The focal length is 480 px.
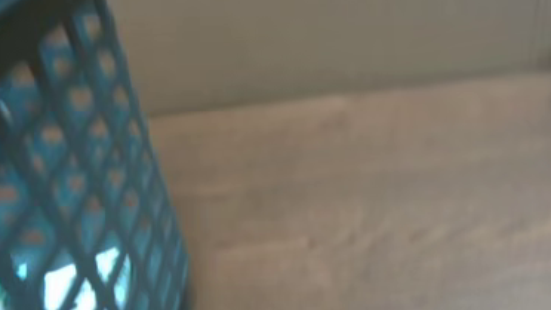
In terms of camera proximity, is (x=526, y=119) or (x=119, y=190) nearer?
(x=119, y=190)

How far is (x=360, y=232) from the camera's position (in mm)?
418

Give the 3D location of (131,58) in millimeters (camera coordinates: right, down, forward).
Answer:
(-190, -127, 671)

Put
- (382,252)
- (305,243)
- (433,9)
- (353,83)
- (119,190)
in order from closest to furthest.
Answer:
(119,190)
(382,252)
(305,243)
(433,9)
(353,83)

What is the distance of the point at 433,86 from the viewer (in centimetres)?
58.9

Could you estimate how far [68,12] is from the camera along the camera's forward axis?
0.788 feet

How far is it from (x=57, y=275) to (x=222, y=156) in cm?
36.8

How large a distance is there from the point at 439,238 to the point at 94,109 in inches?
11.08

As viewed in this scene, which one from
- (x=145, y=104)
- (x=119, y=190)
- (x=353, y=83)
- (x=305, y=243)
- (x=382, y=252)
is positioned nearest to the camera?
(x=119, y=190)

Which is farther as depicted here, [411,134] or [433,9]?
[433,9]

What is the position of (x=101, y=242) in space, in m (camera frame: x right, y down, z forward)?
(-0.086, 0.044, 0.246)

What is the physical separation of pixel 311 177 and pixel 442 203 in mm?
138

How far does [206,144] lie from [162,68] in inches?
5.52

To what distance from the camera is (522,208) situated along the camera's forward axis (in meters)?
0.396

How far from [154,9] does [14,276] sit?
49.6cm

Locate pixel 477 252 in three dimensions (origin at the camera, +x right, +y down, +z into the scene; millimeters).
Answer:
(163, 78, 369)

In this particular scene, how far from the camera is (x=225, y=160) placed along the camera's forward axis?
0.560 metres

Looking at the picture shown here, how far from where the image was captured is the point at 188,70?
2.179ft

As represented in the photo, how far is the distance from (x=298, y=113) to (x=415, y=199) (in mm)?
223

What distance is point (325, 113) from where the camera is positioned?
0.597m

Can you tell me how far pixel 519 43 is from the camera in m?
0.563

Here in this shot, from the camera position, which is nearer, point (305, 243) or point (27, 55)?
point (27, 55)

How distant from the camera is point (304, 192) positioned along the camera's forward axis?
1.581 feet
